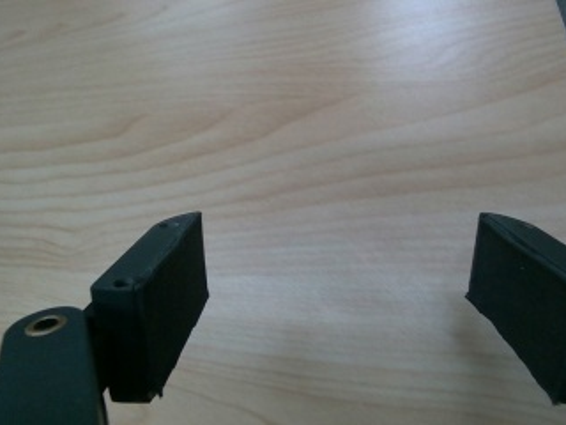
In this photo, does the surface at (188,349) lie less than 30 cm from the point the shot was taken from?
Yep.
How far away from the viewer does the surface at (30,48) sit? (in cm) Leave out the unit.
27.1
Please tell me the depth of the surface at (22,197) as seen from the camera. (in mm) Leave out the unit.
196
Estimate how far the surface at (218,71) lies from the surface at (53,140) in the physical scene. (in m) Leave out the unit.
0.096
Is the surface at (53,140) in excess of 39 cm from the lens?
Nope.
